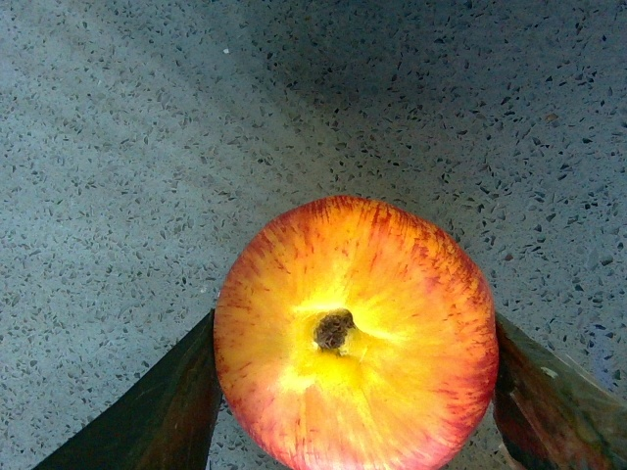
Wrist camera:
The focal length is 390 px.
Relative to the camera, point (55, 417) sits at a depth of 16.0 centimetres.
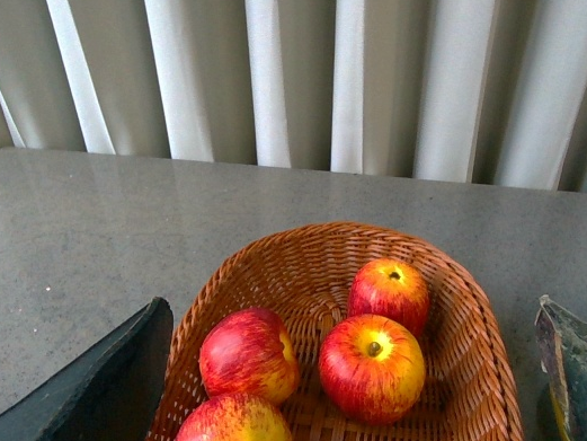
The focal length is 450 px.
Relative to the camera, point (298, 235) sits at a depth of 45.1 centimetres.
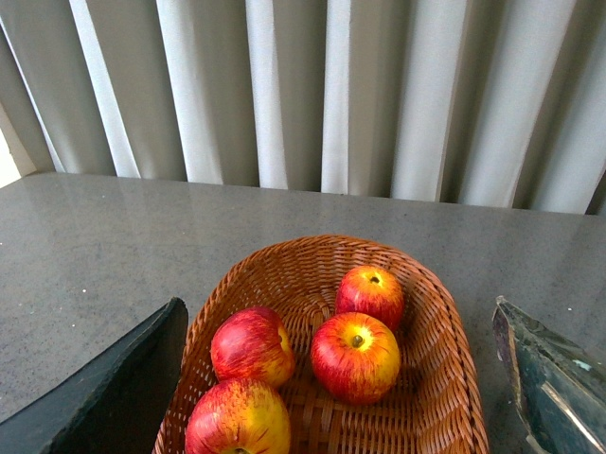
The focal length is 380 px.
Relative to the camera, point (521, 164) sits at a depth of 61.6 centimetres.
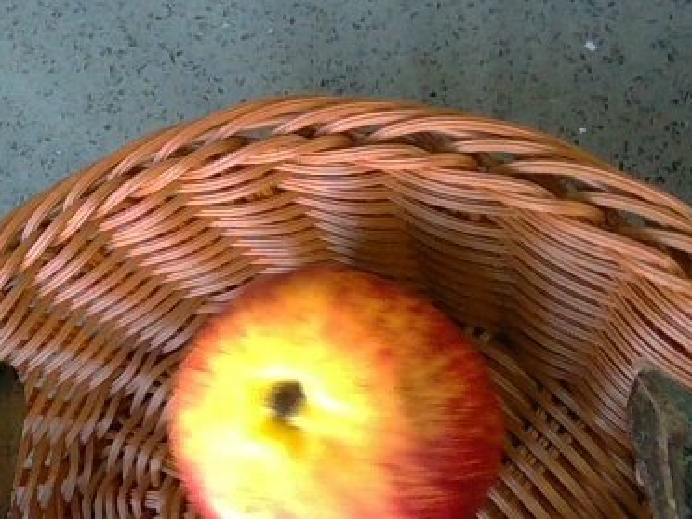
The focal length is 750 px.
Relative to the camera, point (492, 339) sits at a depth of 20.6 centimetres.
